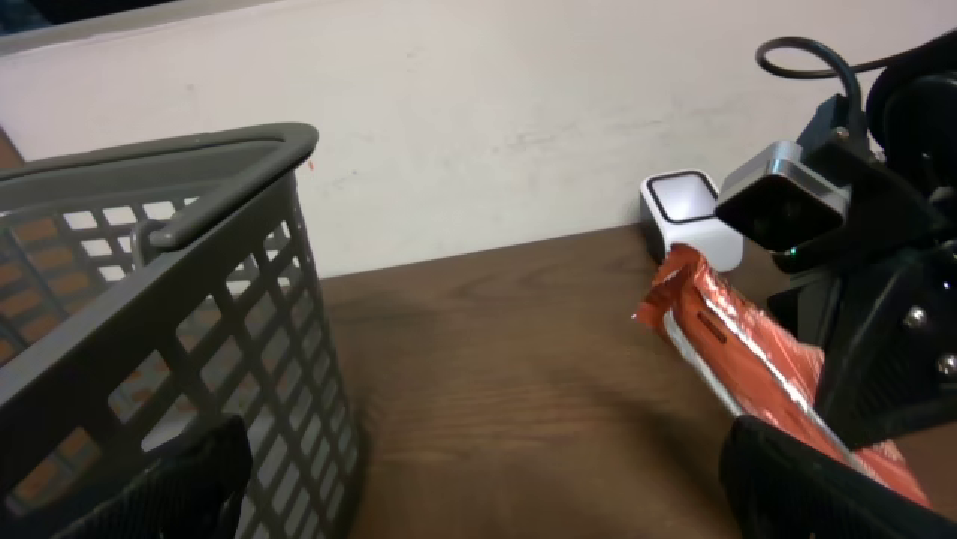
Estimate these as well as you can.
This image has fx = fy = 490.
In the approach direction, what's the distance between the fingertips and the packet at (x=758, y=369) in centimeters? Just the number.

8.2

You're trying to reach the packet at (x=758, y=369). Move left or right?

right

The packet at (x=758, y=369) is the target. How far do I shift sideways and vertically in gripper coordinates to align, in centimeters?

right: 10.9 / down: 4.5

